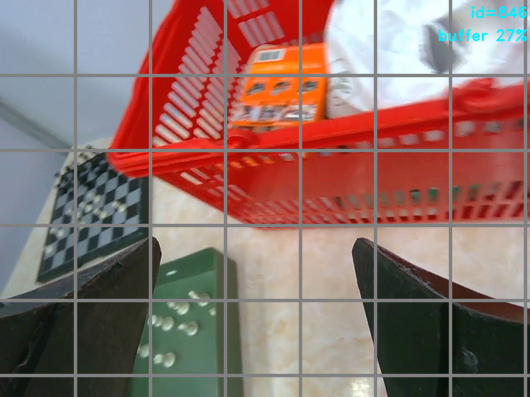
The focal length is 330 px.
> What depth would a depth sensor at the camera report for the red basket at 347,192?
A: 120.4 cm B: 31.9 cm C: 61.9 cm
B: 31.9 cm
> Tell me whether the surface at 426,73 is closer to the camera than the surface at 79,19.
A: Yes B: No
A: Yes
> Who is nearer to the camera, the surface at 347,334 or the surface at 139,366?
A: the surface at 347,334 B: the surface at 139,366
A: the surface at 347,334
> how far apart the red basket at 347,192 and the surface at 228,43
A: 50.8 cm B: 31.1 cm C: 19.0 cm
B: 31.1 cm
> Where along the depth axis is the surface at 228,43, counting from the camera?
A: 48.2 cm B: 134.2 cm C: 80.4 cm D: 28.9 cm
A: 48.2 cm
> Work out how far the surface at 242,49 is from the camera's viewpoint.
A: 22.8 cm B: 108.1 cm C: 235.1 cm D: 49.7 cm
D: 49.7 cm
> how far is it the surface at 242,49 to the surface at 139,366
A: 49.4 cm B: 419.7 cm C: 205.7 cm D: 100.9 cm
A: 49.4 cm
